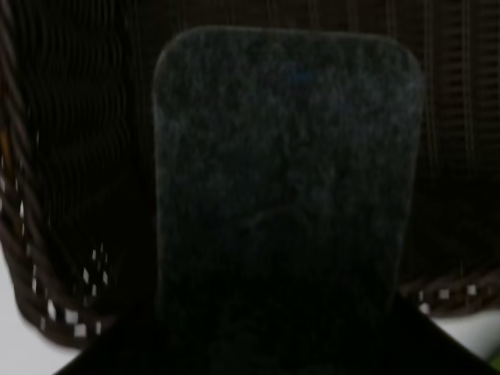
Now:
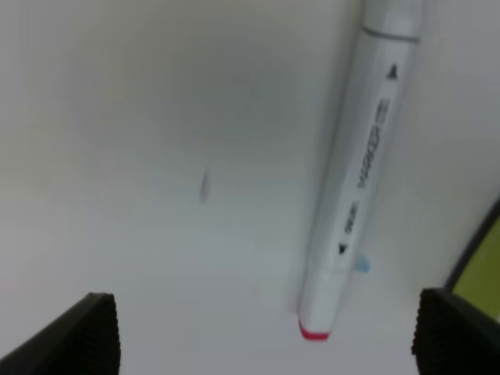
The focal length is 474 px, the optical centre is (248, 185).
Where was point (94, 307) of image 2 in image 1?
on the gripper
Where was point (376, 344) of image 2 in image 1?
out of view
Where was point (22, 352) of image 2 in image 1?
on the gripper
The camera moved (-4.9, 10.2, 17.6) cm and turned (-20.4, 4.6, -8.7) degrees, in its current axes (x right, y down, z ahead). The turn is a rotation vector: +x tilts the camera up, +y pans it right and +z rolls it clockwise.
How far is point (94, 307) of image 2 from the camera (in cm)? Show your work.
Same point in image 1: it moves with the camera, so can't triangulate
Depth: about 10.4 cm
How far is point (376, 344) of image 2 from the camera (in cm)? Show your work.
Same point in image 1: out of view, so can't triangulate
Depth: about 20.5 cm
